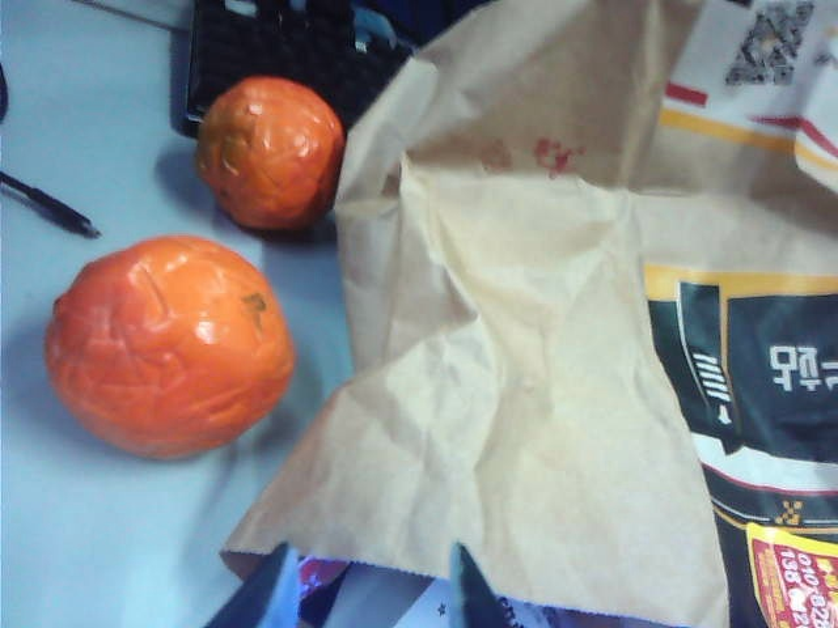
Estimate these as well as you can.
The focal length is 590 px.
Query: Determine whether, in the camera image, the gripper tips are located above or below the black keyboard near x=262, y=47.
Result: below
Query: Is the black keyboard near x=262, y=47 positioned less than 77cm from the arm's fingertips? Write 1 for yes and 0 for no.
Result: 1
